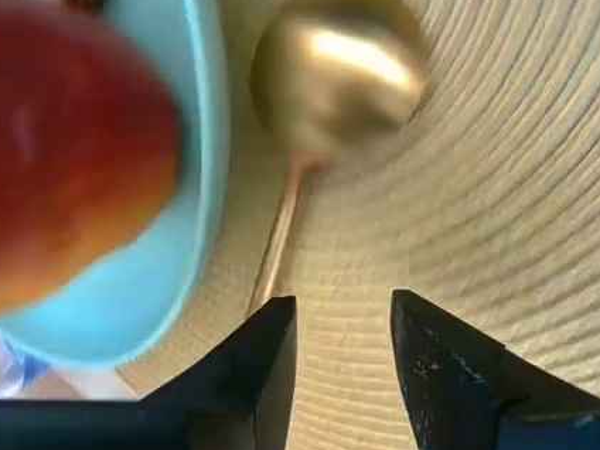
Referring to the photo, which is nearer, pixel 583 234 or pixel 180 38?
pixel 583 234

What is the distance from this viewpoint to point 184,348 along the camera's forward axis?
182 millimetres

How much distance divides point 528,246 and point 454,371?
0.05 metres

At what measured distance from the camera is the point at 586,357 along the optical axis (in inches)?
4.13

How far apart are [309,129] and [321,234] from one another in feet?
0.10

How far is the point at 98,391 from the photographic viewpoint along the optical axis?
0.23m

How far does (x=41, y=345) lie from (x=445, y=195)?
0.534ft

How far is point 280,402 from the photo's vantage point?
0.256 feet

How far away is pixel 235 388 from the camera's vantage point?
0.200 feet

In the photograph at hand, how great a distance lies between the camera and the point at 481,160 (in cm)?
10.1

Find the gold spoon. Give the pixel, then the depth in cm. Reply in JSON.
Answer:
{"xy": [337, 65], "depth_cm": 10.7}

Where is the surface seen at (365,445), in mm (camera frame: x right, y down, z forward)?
(22, 73, 151)

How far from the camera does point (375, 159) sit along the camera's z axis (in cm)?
11.3

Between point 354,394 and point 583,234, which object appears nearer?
point 583,234

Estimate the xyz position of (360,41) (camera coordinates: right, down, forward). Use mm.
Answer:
(13, -41, 103)

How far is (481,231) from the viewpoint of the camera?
107 mm

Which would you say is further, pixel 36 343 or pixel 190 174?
pixel 36 343

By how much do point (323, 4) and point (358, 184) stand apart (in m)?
0.04
